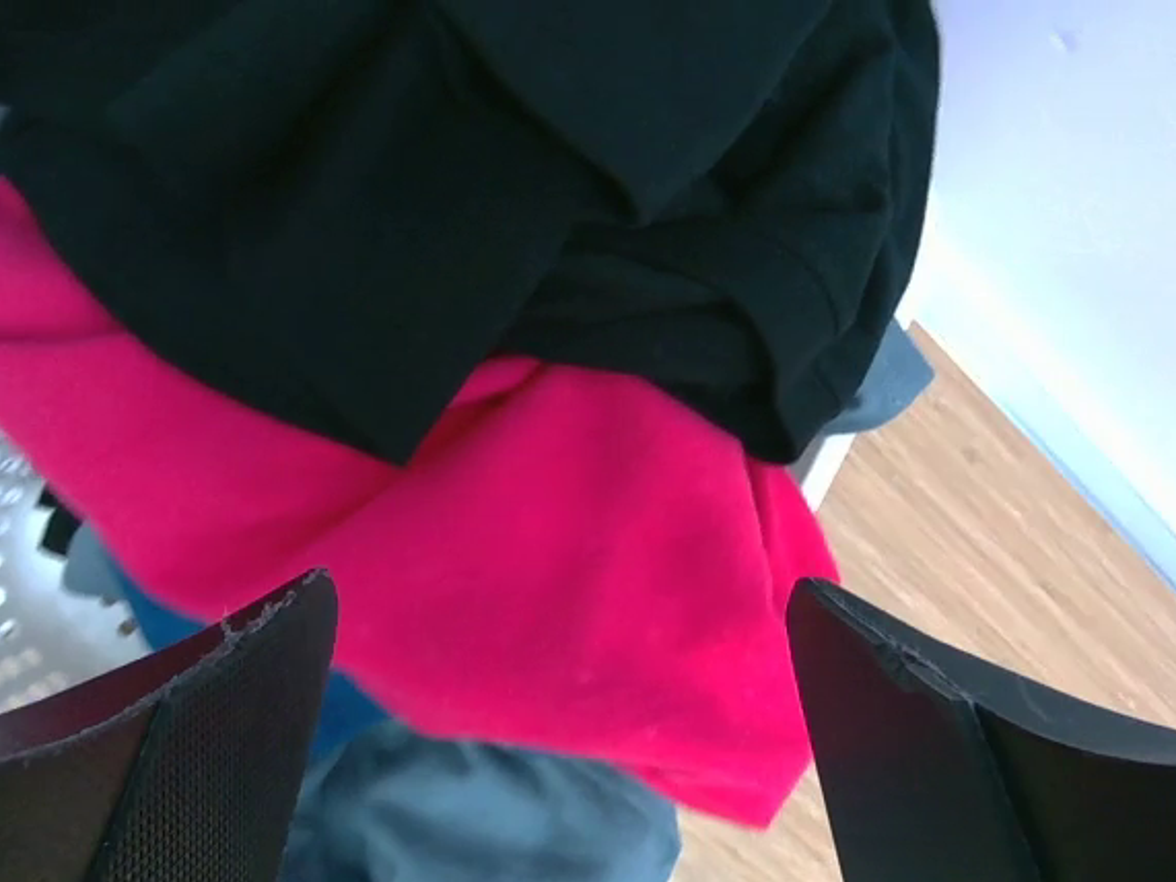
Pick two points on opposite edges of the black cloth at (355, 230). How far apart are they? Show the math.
True span ≈ 22.7 cm
Edge pixels: (46, 230), (919, 230)
Span in the image = 919 - 46 = 873 px
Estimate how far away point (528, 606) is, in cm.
19.0
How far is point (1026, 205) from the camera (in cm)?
33.8
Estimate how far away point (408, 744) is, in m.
0.25
